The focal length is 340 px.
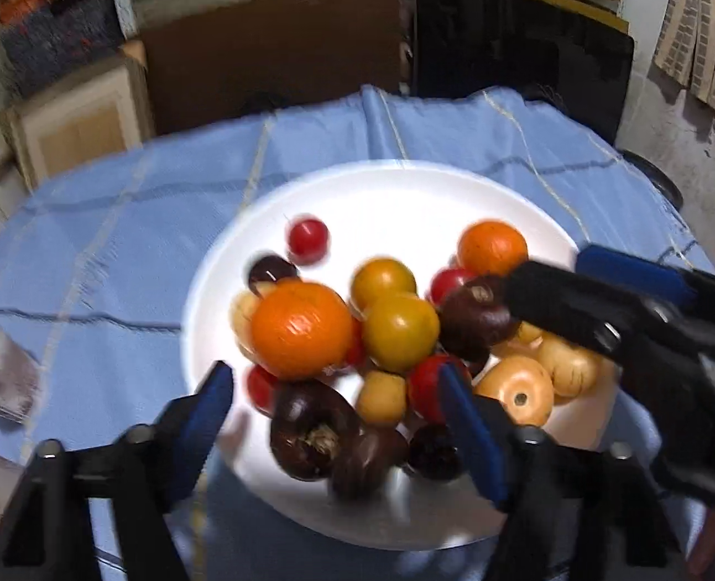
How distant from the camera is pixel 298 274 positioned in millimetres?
204

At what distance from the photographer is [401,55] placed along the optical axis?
0.911 m

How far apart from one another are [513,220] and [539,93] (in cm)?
110.5

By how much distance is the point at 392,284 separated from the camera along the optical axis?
0.175 meters

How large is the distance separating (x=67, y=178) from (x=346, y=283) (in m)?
0.462

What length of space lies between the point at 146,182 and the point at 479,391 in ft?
1.228

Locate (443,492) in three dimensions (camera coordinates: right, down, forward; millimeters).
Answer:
(43, 97, 140)

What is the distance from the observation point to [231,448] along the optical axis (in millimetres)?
133

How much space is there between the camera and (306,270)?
0.226m

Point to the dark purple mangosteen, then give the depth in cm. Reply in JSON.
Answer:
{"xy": [313, 435], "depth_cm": 13.4}

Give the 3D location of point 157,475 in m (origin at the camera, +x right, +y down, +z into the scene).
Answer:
(-0.046, 0.044, 0.061)

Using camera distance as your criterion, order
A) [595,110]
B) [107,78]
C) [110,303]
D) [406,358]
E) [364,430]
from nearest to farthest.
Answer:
[364,430], [406,358], [110,303], [107,78], [595,110]

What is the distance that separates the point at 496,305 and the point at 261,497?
133 mm

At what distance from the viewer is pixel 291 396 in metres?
0.135

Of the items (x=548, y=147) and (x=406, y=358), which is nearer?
(x=406, y=358)

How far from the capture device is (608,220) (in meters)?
0.271

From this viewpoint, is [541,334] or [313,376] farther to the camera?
[541,334]

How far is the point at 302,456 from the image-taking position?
5.12 inches
